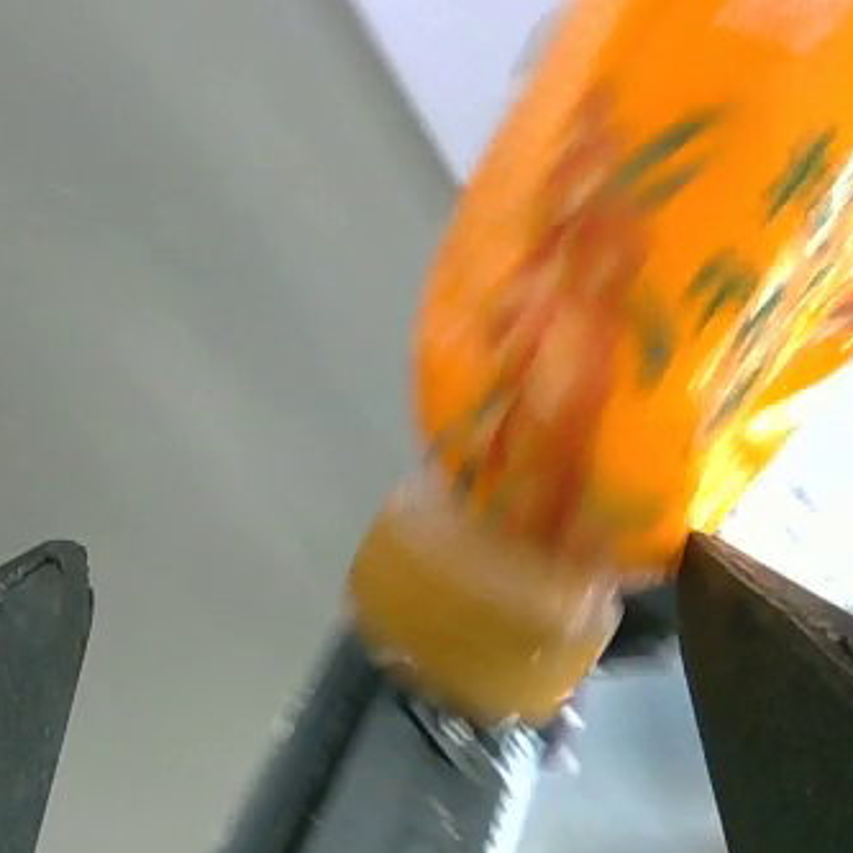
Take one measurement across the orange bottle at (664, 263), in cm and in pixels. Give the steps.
True span ≈ 5.1 cm
Opposite edges: (500, 129), (811, 384)
Apparent span = sqrt((811 - 500)^2 + (384 - 129)^2) = 402 px
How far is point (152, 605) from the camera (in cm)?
40.8
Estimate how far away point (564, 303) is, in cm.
11.8
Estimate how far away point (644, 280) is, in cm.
11.3
